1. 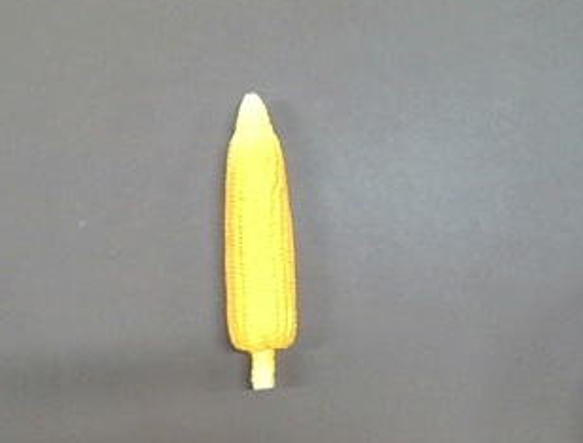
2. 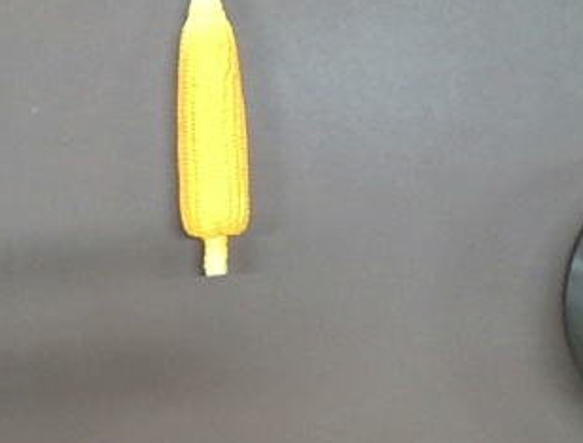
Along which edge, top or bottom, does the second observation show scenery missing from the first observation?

Bottom.

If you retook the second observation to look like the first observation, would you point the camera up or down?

Up.

